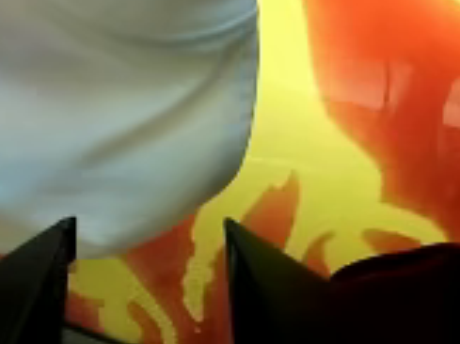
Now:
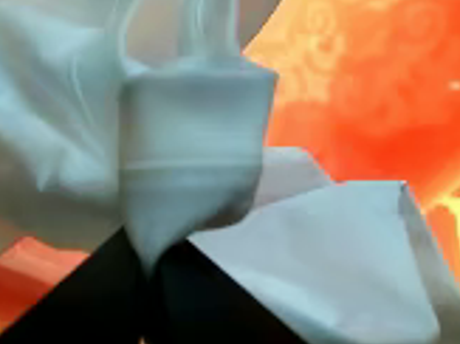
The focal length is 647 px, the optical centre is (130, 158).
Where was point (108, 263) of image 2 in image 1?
on the gripper
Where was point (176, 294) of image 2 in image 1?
on the gripper
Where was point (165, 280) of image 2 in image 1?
on the gripper
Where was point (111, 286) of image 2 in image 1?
on the gripper
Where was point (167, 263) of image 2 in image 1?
on the gripper
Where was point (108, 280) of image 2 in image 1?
on the gripper
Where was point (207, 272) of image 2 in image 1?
on the gripper
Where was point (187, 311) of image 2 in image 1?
on the gripper
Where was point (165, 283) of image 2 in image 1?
on the gripper
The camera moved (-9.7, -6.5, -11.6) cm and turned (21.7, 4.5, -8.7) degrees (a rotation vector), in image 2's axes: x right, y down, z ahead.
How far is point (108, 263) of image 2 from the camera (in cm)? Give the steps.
Same point in image 1: it moves with the camera, so can't triangulate
Estimated depth ≈ 13.5 cm
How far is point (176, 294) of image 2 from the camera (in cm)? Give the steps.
Same point in image 1: it moves with the camera, so can't triangulate
Estimated depth ≈ 12.2 cm
